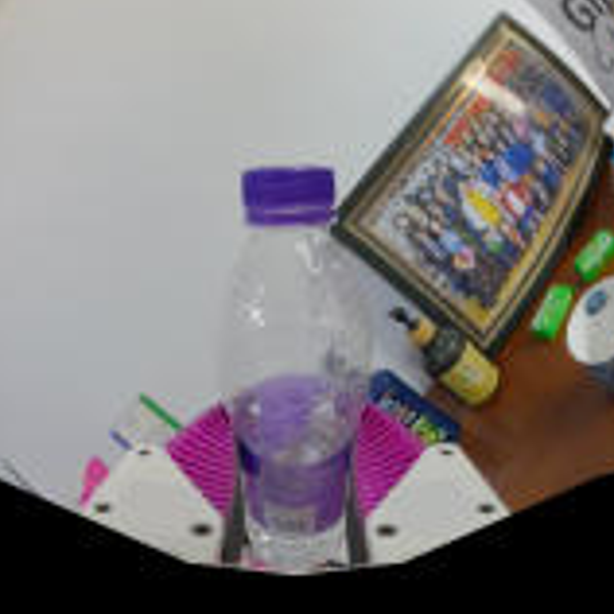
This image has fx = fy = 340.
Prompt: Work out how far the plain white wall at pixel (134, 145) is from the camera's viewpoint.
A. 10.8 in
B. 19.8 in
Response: B. 19.8 in

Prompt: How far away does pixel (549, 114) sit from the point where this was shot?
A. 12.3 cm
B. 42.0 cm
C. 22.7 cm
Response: B. 42.0 cm

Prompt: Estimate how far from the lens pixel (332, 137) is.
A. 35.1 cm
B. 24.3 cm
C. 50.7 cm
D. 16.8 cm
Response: C. 50.7 cm

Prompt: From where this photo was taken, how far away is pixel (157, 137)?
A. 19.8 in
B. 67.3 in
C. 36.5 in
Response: A. 19.8 in

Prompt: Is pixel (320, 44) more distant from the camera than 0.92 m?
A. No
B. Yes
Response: A. No

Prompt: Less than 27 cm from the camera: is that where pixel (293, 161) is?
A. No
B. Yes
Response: A. No

